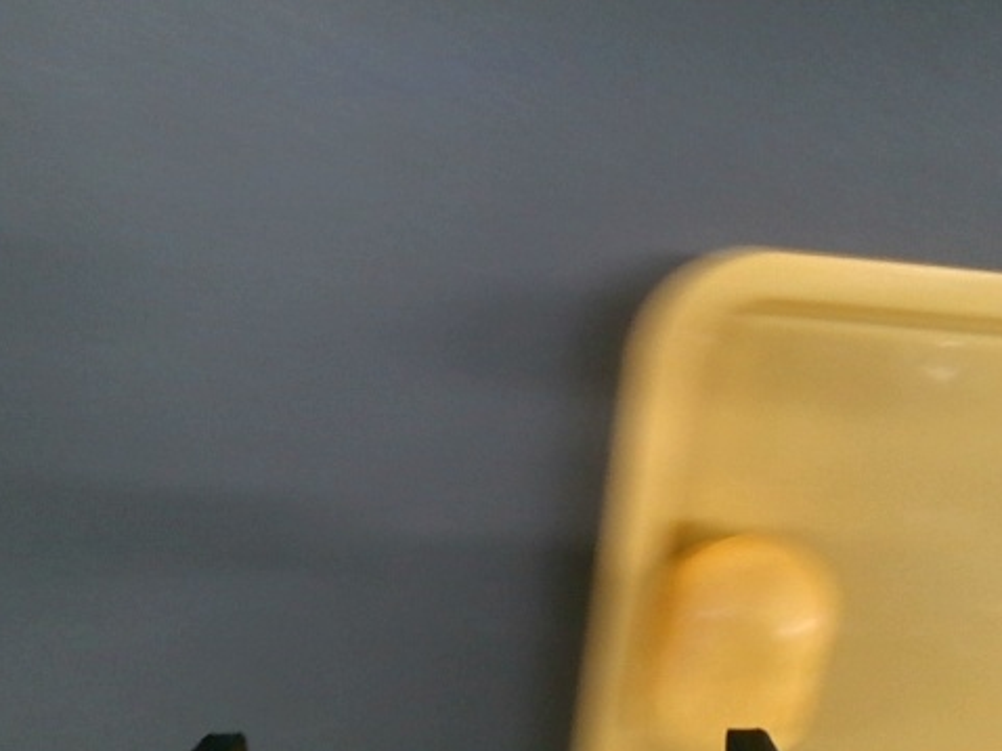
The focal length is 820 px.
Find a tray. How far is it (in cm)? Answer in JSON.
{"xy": [996, 489], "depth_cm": 31.2}
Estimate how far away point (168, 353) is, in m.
0.282
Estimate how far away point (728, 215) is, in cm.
27.2
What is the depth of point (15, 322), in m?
0.276
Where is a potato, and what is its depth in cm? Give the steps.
Position in the image: (745, 634)
Endpoints: (648, 632), (822, 677)
Size in pixels = √((822 − 648)² + (677 − 632)²) = 180 px
True size ≈ 6.3 cm
Depth = focal length × true size ÷ size in pixels = 820 × 6.3 ÷ 180 = 28.7 cm
